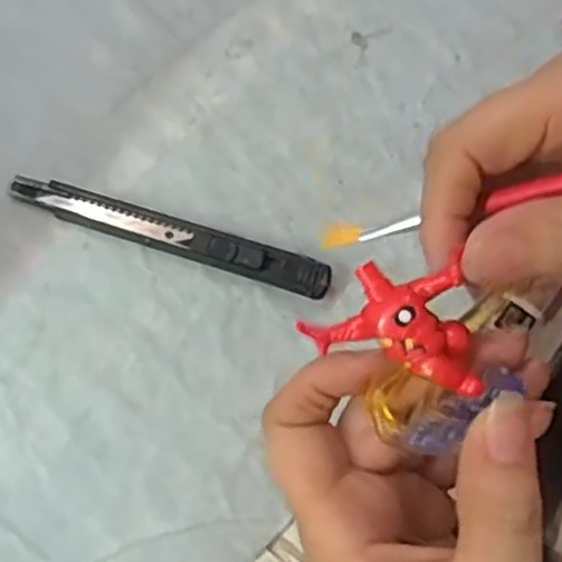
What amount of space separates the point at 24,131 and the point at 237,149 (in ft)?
0.310

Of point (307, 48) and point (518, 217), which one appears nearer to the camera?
point (518, 217)

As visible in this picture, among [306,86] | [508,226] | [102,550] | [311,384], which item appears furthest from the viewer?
[306,86]

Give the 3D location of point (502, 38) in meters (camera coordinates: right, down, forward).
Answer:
(0.098, -0.109, 0.345)

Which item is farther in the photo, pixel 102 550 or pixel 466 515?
pixel 102 550

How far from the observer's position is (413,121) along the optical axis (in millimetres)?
335

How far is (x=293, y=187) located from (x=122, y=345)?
3.84 inches

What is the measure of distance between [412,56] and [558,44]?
0.208ft

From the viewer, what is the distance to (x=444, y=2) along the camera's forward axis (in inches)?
13.65

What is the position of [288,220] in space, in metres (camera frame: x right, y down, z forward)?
(0.003, -0.026, 0.326)

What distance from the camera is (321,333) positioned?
0.216m

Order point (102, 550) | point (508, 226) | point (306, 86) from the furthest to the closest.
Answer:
point (306, 86), point (102, 550), point (508, 226)

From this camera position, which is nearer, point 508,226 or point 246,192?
point 508,226

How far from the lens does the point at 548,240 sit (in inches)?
7.97

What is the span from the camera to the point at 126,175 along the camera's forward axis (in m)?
0.324

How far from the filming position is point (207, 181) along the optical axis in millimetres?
326

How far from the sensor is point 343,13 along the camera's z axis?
13.41 inches

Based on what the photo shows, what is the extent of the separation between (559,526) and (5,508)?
27.0 cm

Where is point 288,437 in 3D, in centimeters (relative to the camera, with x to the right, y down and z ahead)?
(0.1, 4.3, 22.6)

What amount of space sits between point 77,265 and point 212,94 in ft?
0.313

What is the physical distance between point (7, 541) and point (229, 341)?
4.48 inches

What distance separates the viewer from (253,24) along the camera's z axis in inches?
13.29

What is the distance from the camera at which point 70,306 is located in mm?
313
